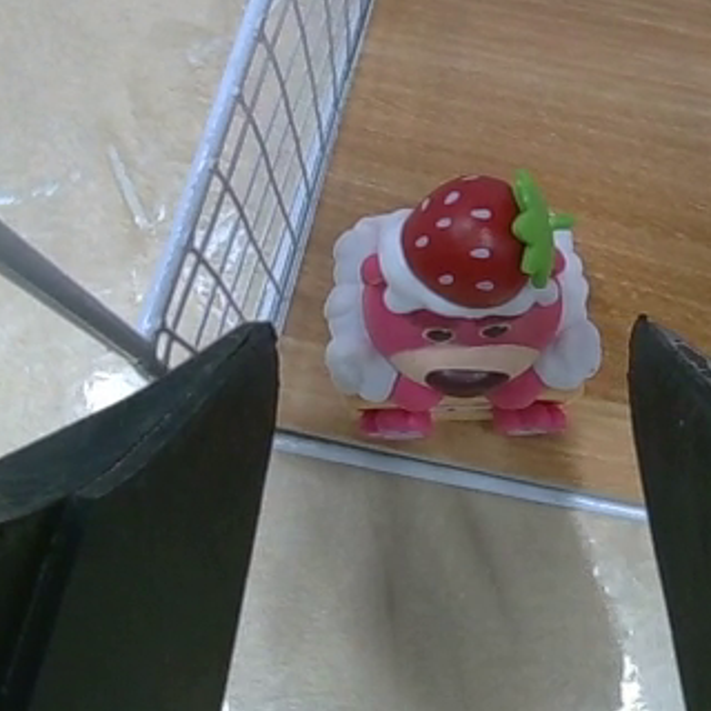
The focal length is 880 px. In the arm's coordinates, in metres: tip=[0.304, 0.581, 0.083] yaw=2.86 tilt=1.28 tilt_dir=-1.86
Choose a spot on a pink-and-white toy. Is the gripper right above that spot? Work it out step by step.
Pink-and-white toy: pixel (456, 305)
Going straight down, the gripper lands at: (449, 340)
Gap right in the image: about 0.001 m
Gap up in the image: about 0.003 m
Image right, in the arm's axes = (cos(yaw), sin(yaw)) = (cos(2.86), sin(2.86)) = (-0.961, 0.278)
Image up, in the arm's axes = (-sin(yaw), cos(yaw)) = (-0.278, -0.961)
Move = gap right * image right + gap up * image up = 0.001 * (-0.961, 0.278) + 0.003 * (-0.278, -0.961) = (-0.002, -0.003) m
New position = tip + move = (0.304, 0.581) + (-0.002, -0.003) = (0.302, 0.578) m
Distance to move = sqrt((-0.002)^2 + (-0.003)^2) = 0.004 m
Lined up (within 0.02 m)? 0.004 < 0.02, so yes
